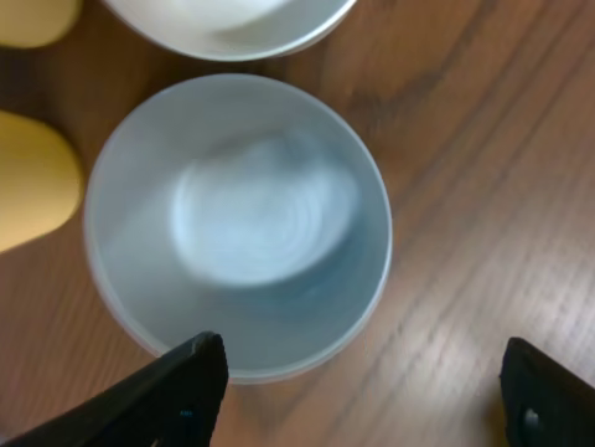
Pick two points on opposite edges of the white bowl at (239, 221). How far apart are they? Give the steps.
Real size ≈ 12.2 cm
Opposite edges: (92, 175), (386, 276)
Size in pixels = √((386 − 92)² + (276 − 175)²) = 311 px
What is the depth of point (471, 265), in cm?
19.7
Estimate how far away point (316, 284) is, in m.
0.20
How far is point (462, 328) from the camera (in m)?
0.20
